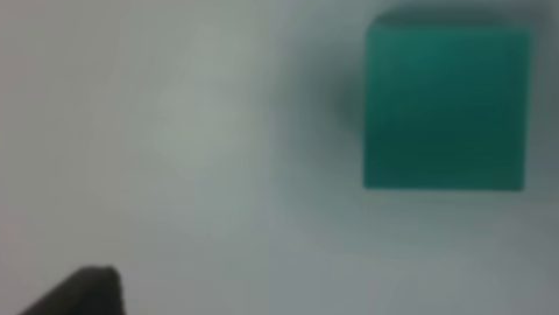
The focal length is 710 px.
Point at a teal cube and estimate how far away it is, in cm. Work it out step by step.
Location: (445, 104)
Opposite edges: (365, 100), (527, 104)
Span in pixels = √((527 − 365)² + (104 − 100)²) = 162 px
Real span ≈ 3.9 cm
Distance = focal length × real span / span in pixels = 710 × 3.9 / 162 = 17.1 cm
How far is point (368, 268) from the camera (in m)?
0.213
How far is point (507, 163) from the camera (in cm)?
17.1
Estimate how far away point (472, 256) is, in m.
0.211
